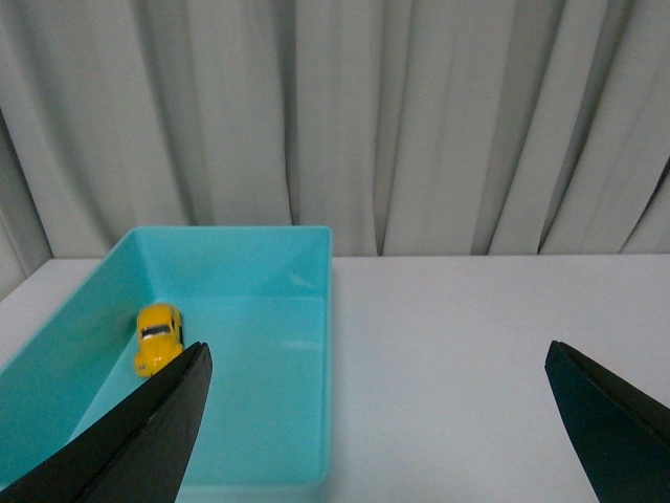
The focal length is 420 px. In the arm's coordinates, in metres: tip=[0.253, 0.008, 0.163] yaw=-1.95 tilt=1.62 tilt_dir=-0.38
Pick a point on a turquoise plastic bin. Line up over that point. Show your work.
Turquoise plastic bin: pixel (312, 314)
Where the gripper would land: below the image
Offset right in the image: about -0.030 m
Offset up in the image: about 0.345 m
Image right, in the arm's axes = (cos(yaw), sin(yaw)) = (cos(-1.95), sin(-1.95)) = (-0.370, -0.929)
Image up, in the arm's axes = (-sin(yaw), cos(yaw)) = (0.929, -0.370)
Move = offset right * image right + offset up * image up = -0.030 * (-0.370, -0.929) + 0.345 * (0.929, -0.370) = (0.332, -0.100) m
New position = tip + move = (0.253, 0.008) + (0.332, -0.100) = (0.585, -0.092) m
Length of the move = sqrt(0.332^2 + (-0.100)^2) = 0.347 m
Lined up before the move (within 0.02 m)? 0.347 >= 0.02, so no
